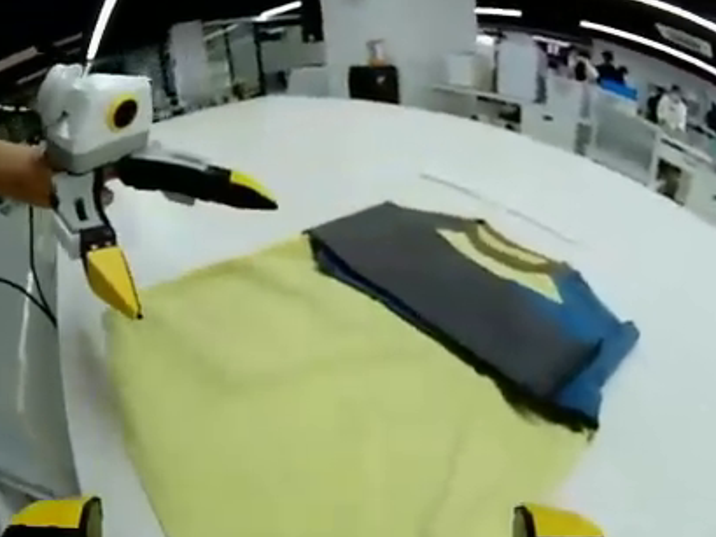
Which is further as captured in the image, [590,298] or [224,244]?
[224,244]

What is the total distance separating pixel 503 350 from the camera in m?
0.264

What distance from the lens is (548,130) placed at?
2.042 metres

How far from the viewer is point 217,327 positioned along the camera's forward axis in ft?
0.952

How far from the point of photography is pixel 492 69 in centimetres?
239.2

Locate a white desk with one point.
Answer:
[699,392]

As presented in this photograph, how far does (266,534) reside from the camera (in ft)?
0.502

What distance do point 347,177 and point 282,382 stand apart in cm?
43.2

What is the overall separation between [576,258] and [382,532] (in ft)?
1.284

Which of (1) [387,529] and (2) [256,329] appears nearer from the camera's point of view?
(1) [387,529]

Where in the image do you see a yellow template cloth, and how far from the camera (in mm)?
(296, 445), 202 mm

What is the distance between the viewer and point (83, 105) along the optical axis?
18.2cm

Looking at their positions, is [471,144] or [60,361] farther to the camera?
[471,144]

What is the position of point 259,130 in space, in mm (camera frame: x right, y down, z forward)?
(-271, -418, 1023)

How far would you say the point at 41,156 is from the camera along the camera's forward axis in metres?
0.206

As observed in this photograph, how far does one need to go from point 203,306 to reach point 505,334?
260 millimetres

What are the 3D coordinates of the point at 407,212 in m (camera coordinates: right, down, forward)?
(0.064, -0.073, 0.480)

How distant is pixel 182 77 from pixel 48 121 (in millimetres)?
5422

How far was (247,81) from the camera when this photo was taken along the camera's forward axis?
485.1 cm
